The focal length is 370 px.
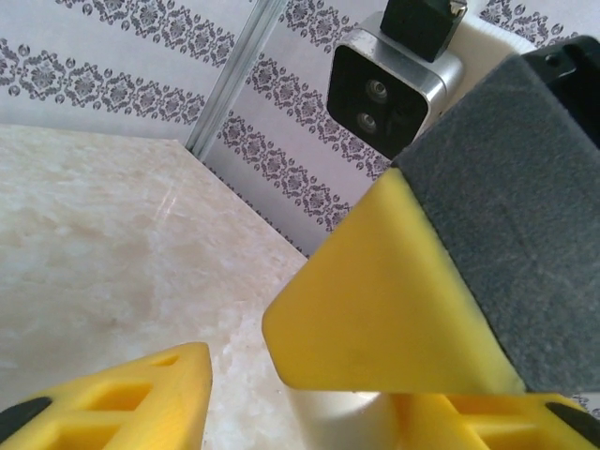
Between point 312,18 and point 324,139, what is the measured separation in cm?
22.4

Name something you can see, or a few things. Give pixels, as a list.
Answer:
- case [342, 417]

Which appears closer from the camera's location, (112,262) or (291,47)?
(112,262)

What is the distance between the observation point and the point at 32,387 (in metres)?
0.260

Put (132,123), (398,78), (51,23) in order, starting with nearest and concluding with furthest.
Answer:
(398,78) < (51,23) < (132,123)

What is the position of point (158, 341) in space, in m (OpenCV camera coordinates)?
(-0.129, 0.108, 0.350)

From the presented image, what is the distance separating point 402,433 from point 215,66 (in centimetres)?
76.7

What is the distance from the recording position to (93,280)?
1.194ft

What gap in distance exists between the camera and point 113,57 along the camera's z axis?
0.561 meters

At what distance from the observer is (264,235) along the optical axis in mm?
648

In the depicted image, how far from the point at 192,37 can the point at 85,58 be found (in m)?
0.191

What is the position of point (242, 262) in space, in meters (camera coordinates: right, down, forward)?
(-0.075, 0.050, 0.542)

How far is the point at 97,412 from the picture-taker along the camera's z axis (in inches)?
2.43

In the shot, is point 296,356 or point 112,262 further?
point 112,262

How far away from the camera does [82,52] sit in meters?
0.522

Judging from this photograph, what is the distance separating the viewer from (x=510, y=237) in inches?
2.03

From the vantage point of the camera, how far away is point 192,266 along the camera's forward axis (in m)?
0.470
